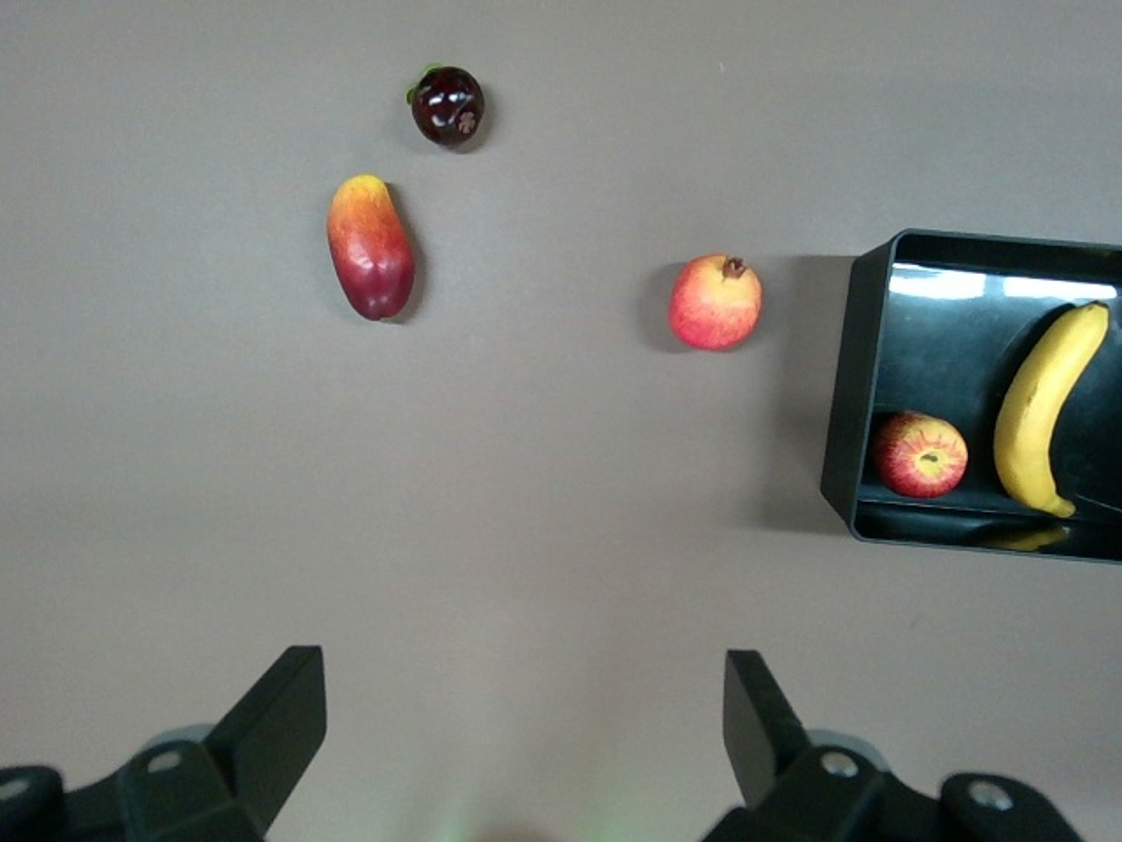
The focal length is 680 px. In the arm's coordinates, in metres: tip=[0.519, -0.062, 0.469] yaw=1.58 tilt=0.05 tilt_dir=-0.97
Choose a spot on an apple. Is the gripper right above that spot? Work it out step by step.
Apple: pixel (719, 293)
Going straight down, the gripper lands at: (576, 436)
Error right in the image ≈ 0.118 m
Error up in the image ≈ 0.123 m
Image right, in the arm's axes = (cos(yaw), sin(yaw)) = (cos(1.58), sin(1.58)) = (-0.009, 1.000)
Image up, in the arm's axes = (-sin(yaw), cos(yaw)) = (-1.000, -0.009)
Move = error right × image right + error up × image up = 0.118 × (-0.009, 1.000) + 0.123 × (-1.000, -0.009) = (-0.124, 0.117) m
Target = tip + move = (0.519, -0.062) + (-0.124, 0.117) = (0.395, 0.055) m
Distance to move = √((-0.124)² + 0.117²) = 0.170 m
Lined up (within 0.02 m)? 0.170 ≥ 0.02, so no
